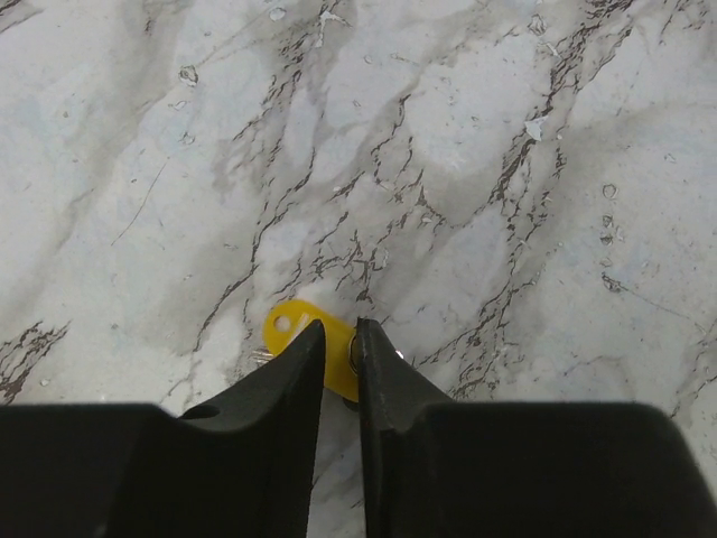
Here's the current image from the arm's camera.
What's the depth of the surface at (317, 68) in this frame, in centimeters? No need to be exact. roughly 17 cm
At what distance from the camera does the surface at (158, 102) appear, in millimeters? roughly 163 mm
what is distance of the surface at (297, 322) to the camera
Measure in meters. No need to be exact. roughly 0.15 m
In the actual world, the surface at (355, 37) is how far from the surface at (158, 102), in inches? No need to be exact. roughly 3 in
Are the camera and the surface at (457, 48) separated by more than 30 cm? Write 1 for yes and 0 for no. 0
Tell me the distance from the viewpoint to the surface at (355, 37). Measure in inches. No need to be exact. roughly 7 in
